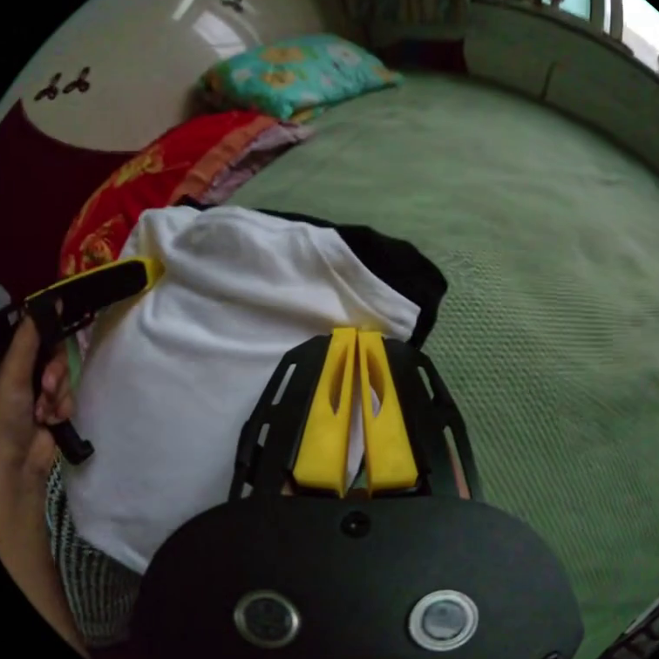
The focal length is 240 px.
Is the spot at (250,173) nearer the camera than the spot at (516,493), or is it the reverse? the spot at (516,493)
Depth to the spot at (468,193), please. 29.4 cm
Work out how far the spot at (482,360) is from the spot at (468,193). 25.9 cm
